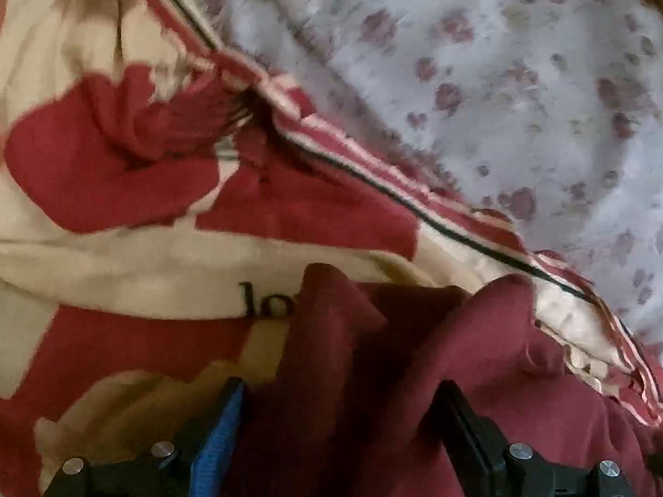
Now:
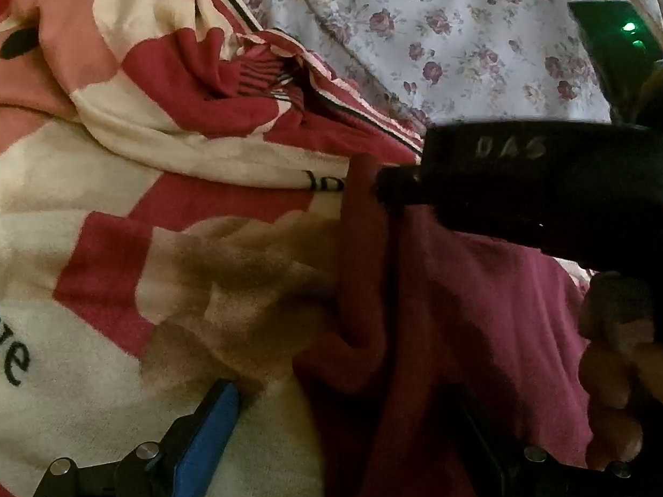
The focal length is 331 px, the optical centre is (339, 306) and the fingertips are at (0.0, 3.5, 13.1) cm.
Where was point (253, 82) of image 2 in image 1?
[188, 136]
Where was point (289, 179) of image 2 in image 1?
[219, 305]
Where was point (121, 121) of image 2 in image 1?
[0, 245]
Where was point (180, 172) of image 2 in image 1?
[79, 305]
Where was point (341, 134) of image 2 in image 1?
[310, 203]
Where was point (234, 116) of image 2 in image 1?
[155, 197]
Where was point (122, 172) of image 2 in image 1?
[11, 311]
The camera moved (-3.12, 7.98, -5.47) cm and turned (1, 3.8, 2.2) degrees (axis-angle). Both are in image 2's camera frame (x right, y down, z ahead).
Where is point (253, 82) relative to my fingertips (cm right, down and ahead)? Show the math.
Match in image 1: (188, 136)
Lens distortion: large, but it has little effect on this depth
Without the rotation = (188, 136) rotated by (-1, -3.8, -2.2) degrees = (156, 144)
Parallax in x = 156 - 253 = -97 px
Pixels from centre = 156 - 339 = -183 px
Depth = (focal length * move right - pixels from centre * move ahead) / parallax = (331 * (-3.12) - (-183) * (-5.47)) / (-97) = (-1032.72 - 1001.01) / (-97) = -2033.73 / (-97) = 21.0 cm
Right of the camera ≈ -6.8 cm
Down from the camera ≈ -17.5 cm
From the fingertips = (right, down, depth) - fingertips = (-6.8, -17.5, 21.0) - (0.0, 3.5, 13.1) = (-6.8, -21.0, 7.9) cm
Between the fingers? no
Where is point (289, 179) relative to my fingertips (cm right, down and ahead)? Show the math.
Match in image 1: (219, 305)
Lens distortion: small
Without the rotation = (219, 305) rotated by (-1, -3.8, -2.2) degrees = (194, 316)
Parallax in y = 316 - 179 = 137 px
Pixels from centre = 316 - 306 = 10 px
Depth = (focal length * move down - pixels from centre * move ahead) / parallax = (331 * 7.98 - 10 * (-5.47)) / 137 = (2641.38 - (-54.7)) / 137 = 2696.08 / 137 = 19.7 cm
Right of the camera ≈ -3.2 cm
Down from the camera ≈ -8.0 cm
From the fingertips = (right, down, depth) - fingertips = (-3.2, -8.0, 19.7) - (0.0, 3.5, 13.1) = (-3.2, -11.5, 6.6) cm
Between the fingers? no
